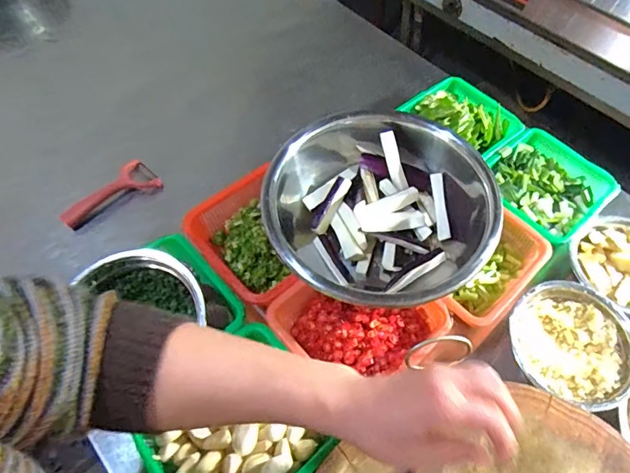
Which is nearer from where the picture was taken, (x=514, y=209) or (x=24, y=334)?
(x=24, y=334)

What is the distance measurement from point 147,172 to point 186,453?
1.425 feet

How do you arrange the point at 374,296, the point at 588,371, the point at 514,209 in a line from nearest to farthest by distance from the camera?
the point at 374,296 < the point at 588,371 < the point at 514,209

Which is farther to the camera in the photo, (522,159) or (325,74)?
(325,74)

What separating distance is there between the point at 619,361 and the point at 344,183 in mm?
404

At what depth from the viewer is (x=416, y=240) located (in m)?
0.585

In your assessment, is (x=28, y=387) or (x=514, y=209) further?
(x=514, y=209)

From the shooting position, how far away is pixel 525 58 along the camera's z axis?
144.5 centimetres

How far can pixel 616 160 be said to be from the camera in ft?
4.406

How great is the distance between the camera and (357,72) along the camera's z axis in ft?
3.085

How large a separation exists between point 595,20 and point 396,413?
1367 millimetres

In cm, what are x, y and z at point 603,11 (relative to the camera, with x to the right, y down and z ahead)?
(79.0, -61.7, 111.7)

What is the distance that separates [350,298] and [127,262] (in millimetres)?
264

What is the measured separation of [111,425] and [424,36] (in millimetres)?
1779

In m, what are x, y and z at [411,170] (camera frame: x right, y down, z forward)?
(0.138, -0.093, 0.625)

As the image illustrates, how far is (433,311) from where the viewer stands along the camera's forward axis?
58.8 cm

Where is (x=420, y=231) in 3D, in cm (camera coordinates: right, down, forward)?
(13.9, -0.8, 57.8)

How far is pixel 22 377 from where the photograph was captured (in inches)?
12.02

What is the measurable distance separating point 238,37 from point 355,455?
0.898 m

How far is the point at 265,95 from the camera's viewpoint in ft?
3.143

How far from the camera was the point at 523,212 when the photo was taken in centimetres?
63.2

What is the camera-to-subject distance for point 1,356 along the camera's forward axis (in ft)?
0.966

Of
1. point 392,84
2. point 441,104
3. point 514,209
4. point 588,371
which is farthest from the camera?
point 392,84
